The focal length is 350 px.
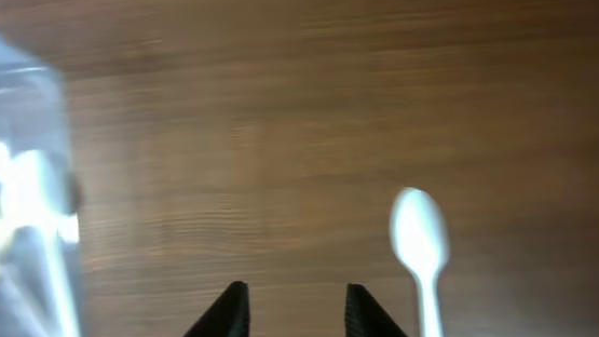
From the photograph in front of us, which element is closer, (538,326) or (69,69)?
(538,326)

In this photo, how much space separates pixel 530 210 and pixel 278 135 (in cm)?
19.4

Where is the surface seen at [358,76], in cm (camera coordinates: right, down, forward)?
(4.5, -7.0, 26.8)

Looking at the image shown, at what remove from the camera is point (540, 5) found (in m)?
0.266

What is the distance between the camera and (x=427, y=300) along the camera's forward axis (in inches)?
10.07

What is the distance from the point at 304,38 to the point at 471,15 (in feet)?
0.420

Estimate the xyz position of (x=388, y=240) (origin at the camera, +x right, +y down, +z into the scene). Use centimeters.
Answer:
(6.6, 5.3, 26.0)

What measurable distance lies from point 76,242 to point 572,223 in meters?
0.374

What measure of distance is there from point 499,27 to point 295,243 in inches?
8.88

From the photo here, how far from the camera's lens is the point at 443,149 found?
0.262 metres

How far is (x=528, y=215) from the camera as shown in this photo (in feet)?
0.844

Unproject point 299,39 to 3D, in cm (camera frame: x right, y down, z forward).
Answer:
(0.0, -10.0, 27.1)

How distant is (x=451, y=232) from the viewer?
25.9cm

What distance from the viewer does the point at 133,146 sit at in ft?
0.890

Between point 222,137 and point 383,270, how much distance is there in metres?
0.157

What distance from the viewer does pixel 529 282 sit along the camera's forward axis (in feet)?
0.835

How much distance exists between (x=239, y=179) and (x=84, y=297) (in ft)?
0.492

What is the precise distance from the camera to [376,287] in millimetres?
258

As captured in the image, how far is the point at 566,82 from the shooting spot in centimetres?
26.2
